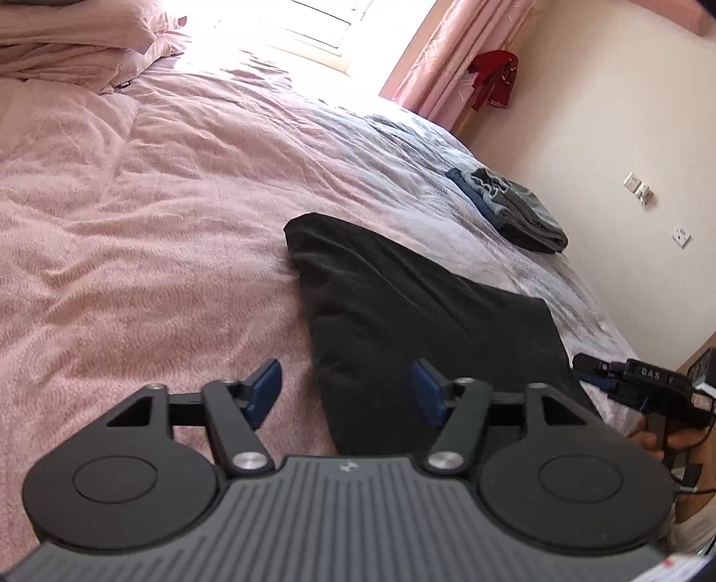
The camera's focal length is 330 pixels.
Checking the surface at x=438, y=219 against the surface at x=420, y=184, the one with less depth is the surface at x=438, y=219.
From the surface at x=242, y=373 to the pink duvet near x=134, y=224 it is 17.0 cm.
The distance between the lens and the pink duvet near x=134, y=224 is 24.9 cm.
The distance between the lens and the surface at x=362, y=18 is 201.4 cm.
The z-distance from the camera to the surface at x=242, y=373 is 20.1 cm.
The estimated depth of the surface at x=455, y=50 from the camera is 163.0 cm.
The surface at x=165, y=139 appears at a camera distance of 37.6 cm.
Relative to the camera, the surface at x=224, y=283 sits at a depth of 23.4 cm.
